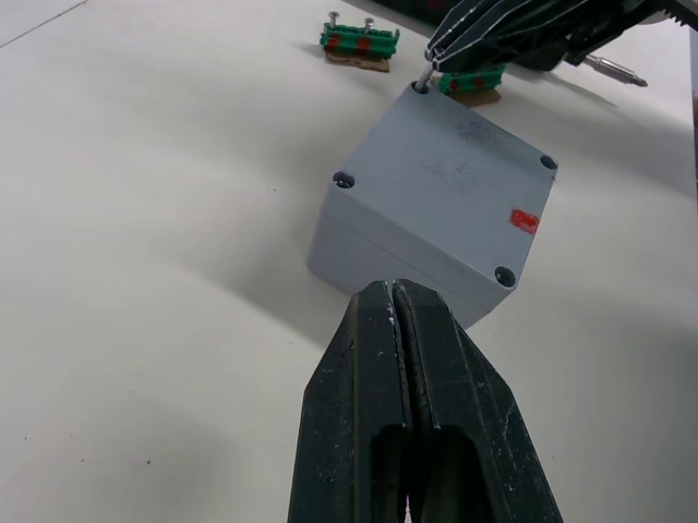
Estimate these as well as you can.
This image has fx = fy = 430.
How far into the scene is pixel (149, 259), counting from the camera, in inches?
6.6 in

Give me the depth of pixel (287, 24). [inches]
10.6 in

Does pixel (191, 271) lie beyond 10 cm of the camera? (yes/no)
yes

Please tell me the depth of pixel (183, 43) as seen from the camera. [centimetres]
23.8 cm

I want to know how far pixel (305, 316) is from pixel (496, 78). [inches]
8.1 in

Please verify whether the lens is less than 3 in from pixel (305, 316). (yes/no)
no

